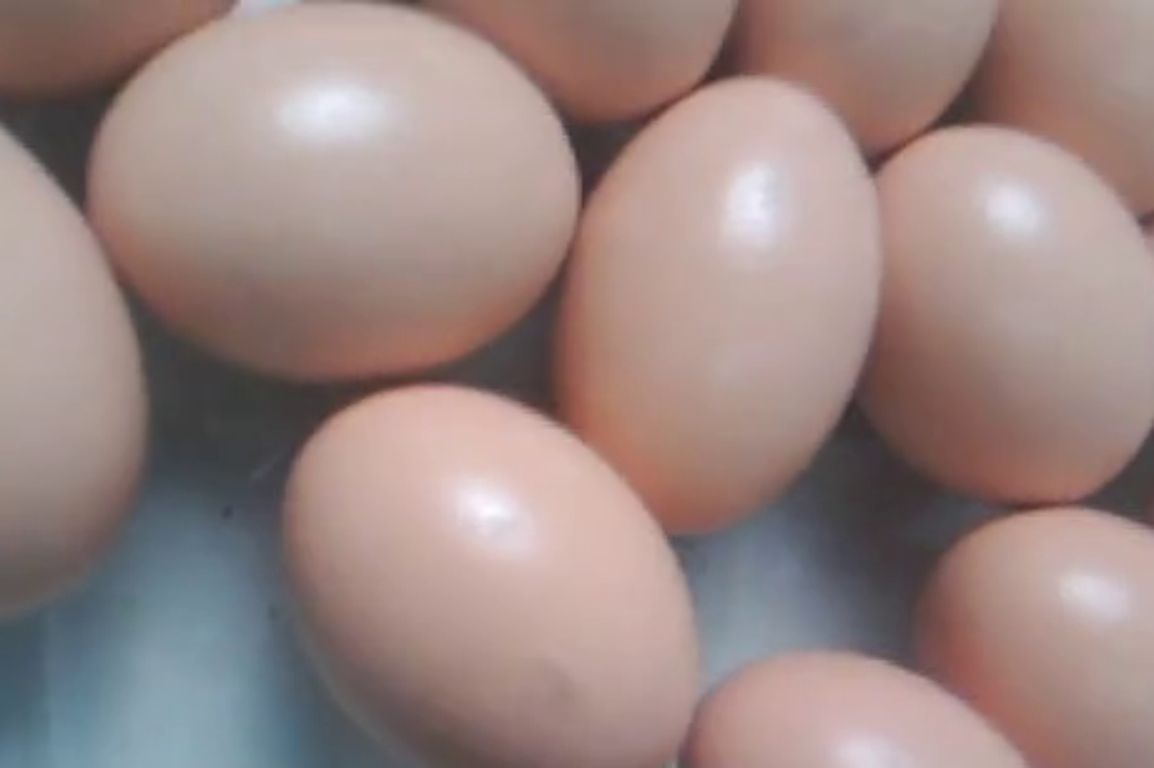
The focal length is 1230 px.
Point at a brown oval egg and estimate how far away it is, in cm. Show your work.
Position in the image: (337, 186)
Endpoints: (91, 190), (578, 190)
Size in pixels = 578 - 91 = 487 px
Real size ≈ 5.5 cm
Distance from the camera = focal length * real size / size in pixels = 1230 * 5.5 / 487 = 13.9 cm
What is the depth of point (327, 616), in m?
0.134
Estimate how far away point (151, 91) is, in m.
0.131
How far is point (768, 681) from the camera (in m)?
0.165
